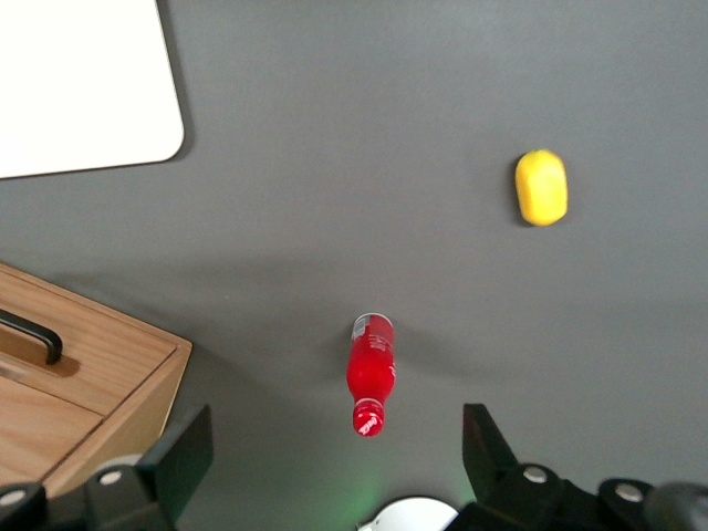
The estimated width of the bottle located at 372,367 is 4.9 centimeters.
In this image, the depth of the bottle located at 372,367 is roughly 42.3 centimeters.
